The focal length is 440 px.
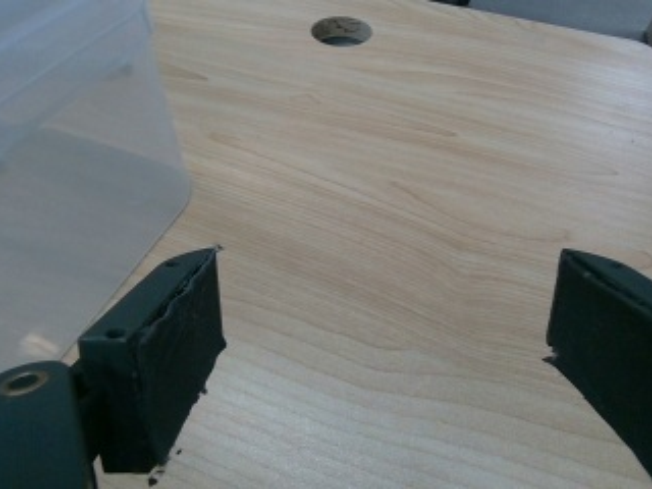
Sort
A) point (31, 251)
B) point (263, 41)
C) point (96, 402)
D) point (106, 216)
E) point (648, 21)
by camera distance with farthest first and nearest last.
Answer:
point (648, 21) > point (263, 41) > point (106, 216) > point (31, 251) > point (96, 402)

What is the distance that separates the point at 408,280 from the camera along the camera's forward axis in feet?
0.69

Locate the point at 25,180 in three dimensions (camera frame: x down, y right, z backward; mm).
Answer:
(-21, -97, -147)

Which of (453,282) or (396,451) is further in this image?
(453,282)

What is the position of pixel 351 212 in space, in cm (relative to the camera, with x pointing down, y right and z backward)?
(-1.7, 1.4, -23.6)

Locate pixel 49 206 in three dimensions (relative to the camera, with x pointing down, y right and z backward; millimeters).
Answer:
(-13, -97, -160)

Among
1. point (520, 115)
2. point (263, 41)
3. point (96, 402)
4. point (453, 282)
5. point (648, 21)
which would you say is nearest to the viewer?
point (96, 402)

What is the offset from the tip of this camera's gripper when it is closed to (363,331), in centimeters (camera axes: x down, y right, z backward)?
(3.1, 0.3, -8.2)

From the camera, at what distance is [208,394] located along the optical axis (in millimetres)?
177

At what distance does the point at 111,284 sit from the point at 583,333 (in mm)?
189

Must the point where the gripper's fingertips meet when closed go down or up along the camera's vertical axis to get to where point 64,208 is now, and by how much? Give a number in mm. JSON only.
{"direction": "up", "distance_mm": 20}

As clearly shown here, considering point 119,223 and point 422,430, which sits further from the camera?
point 119,223

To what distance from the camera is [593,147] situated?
26.7cm

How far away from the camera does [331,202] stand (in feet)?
0.79

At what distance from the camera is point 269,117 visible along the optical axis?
0.945 ft

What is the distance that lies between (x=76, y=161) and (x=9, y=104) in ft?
0.11

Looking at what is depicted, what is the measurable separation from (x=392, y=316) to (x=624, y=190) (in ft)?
0.53

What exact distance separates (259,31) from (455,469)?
339 millimetres

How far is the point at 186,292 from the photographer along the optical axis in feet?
0.27

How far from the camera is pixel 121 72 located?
0.17 meters

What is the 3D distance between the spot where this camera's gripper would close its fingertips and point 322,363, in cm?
8.6

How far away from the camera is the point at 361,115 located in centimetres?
29.0

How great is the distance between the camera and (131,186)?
0.20 meters

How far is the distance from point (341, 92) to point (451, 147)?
8.8 cm

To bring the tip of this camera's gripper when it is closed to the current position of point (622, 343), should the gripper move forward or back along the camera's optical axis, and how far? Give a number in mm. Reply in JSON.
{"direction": "back", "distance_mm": 40}

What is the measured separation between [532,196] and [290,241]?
137mm

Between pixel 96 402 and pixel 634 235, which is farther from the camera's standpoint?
pixel 634 235
